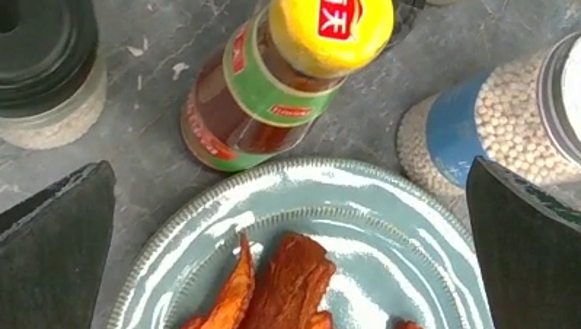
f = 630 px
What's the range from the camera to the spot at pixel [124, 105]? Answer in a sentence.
It's roughly 33.3 cm from the lens.
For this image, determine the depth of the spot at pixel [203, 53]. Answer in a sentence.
The depth is 34.6 cm.
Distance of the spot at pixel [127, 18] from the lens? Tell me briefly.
Estimated at 33.8 cm.
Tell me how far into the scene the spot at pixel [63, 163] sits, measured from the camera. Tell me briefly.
32.3 cm from the camera.
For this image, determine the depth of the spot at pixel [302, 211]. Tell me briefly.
Roughly 34.1 cm.
